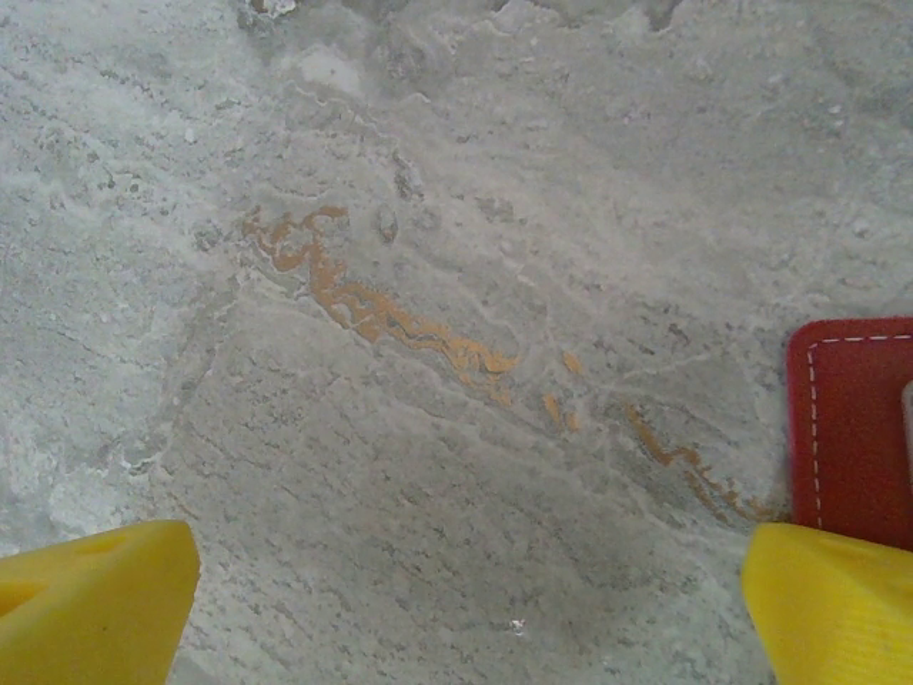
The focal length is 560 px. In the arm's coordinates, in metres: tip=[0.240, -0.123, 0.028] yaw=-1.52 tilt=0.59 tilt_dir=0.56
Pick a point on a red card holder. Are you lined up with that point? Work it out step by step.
Red card holder: pixel (848, 367)
Going straight down, the gripper lands at: (497, 528)
Gap right in the picture ~ 0.059 m
Gap up in the picture ~ 0.031 m
Picture right, in the arm's axes = (cos(yaw), sin(yaw)) = (cos(-1.52), sin(-1.52)) = (0.051, -0.999)
Picture up, in the arm's axes = (-sin(yaw), cos(yaw)) = (0.999, 0.051)
Move = gap right * picture right + gap up * picture up = 0.059 * (0.051, -0.999) + 0.031 * (0.999, 0.051) = (0.034, -0.057) m
Goal = tip + move = (0.240, -0.123) + (0.034, -0.057) = (0.274, -0.180) m
Length of the move = sqrt(0.034**2 + (-0.057)**2) = 0.066 m
Lined up (within 0.02 m)? 0.066 >= 0.02, so no
